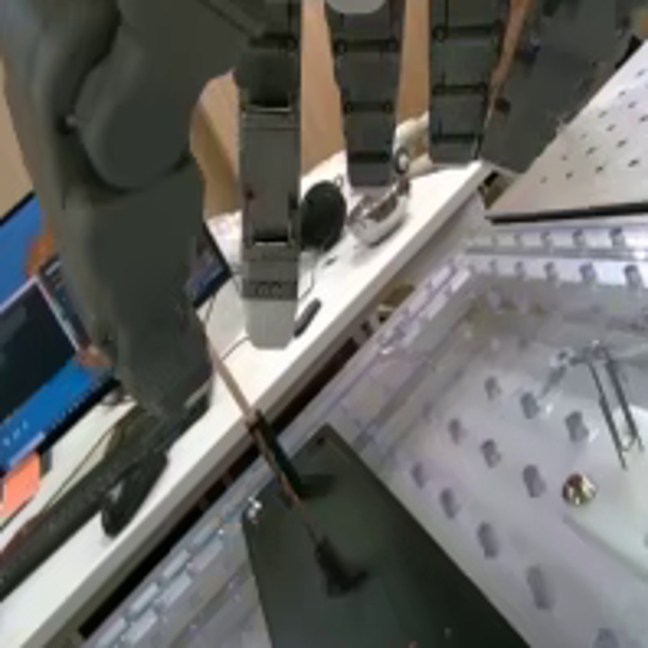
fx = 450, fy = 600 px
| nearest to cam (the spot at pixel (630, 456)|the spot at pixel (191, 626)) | the spot at pixel (630, 456) |
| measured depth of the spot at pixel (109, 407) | 48 in |
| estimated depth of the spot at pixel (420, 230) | 27 in |
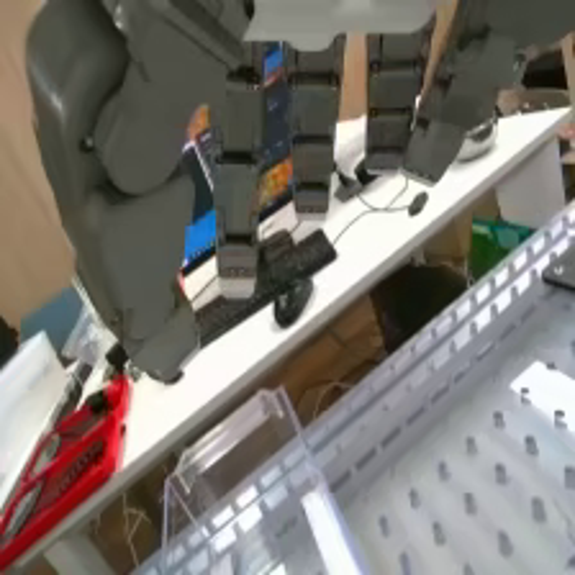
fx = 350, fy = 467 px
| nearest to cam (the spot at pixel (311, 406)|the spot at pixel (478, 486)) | the spot at pixel (478, 486) |
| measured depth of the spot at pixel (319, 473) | 8 in |
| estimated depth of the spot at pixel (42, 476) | 26 in |
